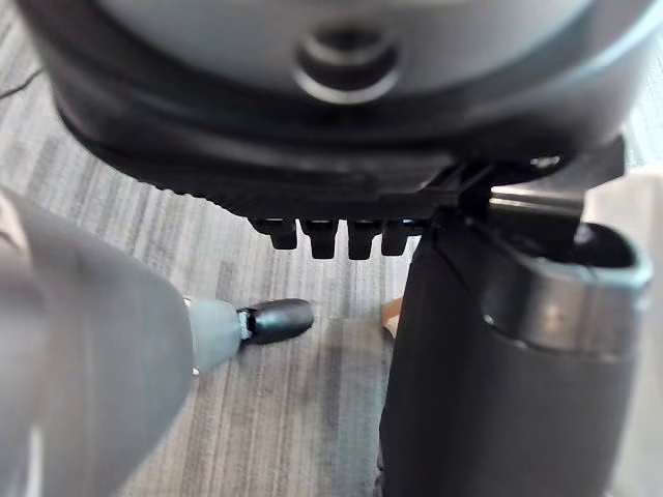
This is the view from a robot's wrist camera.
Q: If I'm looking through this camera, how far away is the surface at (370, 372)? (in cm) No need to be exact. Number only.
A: 61
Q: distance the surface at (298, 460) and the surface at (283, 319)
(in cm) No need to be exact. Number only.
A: 26
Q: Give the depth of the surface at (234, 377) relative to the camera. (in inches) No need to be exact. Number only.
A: 22
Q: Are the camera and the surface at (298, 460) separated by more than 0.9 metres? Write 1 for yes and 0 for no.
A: 0
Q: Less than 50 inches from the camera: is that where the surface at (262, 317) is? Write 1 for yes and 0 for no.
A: 1
